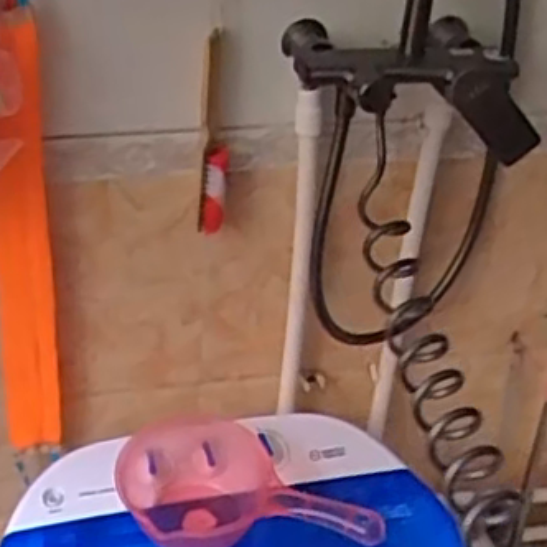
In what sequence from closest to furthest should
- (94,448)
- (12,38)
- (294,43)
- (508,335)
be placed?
(12,38) < (294,43) < (94,448) < (508,335)

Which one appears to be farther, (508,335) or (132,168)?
(508,335)

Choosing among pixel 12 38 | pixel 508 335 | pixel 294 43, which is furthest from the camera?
pixel 508 335

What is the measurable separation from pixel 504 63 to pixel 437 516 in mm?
466

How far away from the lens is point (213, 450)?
3.275 feet

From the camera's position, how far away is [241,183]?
0.920m

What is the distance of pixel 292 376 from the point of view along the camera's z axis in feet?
3.554

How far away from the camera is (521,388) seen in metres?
1.216

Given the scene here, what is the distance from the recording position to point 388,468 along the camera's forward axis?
104.3cm

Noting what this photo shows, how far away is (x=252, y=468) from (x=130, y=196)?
32.6 cm

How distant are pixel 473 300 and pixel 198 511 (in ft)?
1.362

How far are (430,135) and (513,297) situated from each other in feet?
0.966

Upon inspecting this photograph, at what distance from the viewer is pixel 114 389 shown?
3.377ft

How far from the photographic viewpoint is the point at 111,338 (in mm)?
984

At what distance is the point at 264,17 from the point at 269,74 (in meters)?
0.060

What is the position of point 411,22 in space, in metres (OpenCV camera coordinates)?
(0.118, -0.217, 0.809)

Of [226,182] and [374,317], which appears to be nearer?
[226,182]

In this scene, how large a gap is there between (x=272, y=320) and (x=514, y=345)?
0.330 metres

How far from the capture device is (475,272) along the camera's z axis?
43.32 inches

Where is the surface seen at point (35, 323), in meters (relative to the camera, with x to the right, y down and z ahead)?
(-0.243, 0.051, 0.929)

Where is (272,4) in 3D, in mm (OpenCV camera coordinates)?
(-1, -239, 821)

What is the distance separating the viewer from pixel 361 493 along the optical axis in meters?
1.012

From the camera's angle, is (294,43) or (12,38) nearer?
(12,38)
